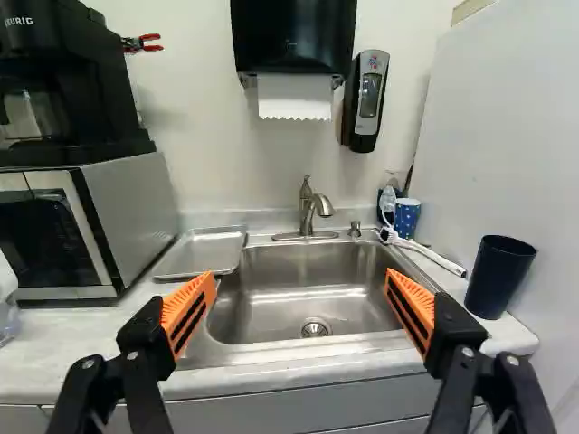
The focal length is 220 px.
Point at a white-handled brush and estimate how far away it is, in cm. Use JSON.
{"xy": [433, 258], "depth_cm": 66.6}
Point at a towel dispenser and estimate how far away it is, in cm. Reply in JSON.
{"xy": [295, 37], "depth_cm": 50.1}
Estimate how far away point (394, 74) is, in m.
0.737
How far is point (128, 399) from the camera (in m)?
0.086
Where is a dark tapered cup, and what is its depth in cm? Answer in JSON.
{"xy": [499, 276], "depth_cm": 41.6}
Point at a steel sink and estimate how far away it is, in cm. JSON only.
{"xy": [308, 279], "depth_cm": 83.0}
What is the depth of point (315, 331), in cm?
70.1
